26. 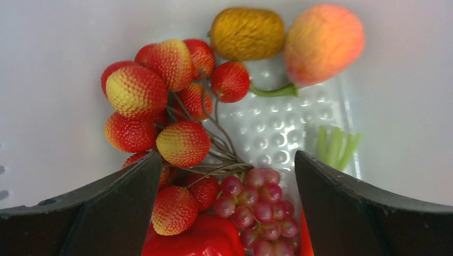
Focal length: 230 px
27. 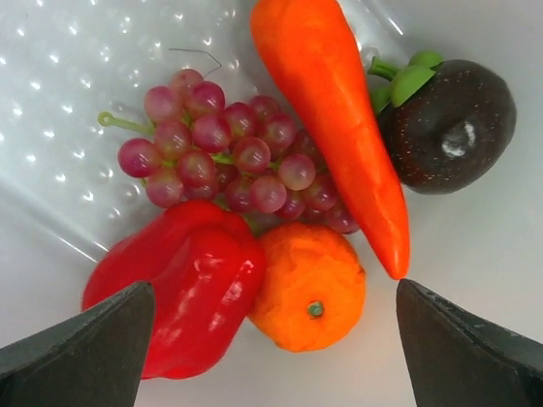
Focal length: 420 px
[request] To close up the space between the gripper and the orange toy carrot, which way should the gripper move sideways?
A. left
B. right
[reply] B.
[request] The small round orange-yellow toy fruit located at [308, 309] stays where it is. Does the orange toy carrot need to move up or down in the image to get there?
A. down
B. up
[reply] A.
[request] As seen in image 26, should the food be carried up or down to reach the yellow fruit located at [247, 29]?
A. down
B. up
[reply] B.
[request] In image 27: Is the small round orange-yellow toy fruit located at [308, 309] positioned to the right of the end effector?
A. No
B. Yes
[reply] B.
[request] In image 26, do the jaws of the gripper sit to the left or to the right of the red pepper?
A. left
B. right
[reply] B.
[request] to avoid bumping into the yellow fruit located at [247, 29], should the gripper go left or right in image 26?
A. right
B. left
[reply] B.
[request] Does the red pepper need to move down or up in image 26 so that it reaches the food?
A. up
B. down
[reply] A.
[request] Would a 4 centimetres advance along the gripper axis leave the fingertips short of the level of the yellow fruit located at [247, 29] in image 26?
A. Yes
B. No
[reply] A.
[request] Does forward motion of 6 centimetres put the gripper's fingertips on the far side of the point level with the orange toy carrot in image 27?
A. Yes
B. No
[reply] B.
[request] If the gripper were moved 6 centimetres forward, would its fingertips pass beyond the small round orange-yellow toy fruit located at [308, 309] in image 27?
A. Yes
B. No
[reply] A.
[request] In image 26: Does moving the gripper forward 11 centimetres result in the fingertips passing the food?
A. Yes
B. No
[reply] A.
